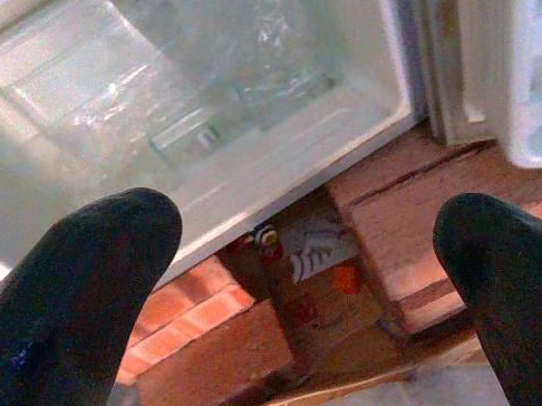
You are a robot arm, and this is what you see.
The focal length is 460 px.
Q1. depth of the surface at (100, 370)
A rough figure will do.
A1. 3 inches

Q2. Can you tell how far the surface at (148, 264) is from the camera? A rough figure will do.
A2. 4 inches

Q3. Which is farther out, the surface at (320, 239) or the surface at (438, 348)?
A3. the surface at (320, 239)

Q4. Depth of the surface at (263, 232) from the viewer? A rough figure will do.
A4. 30 inches

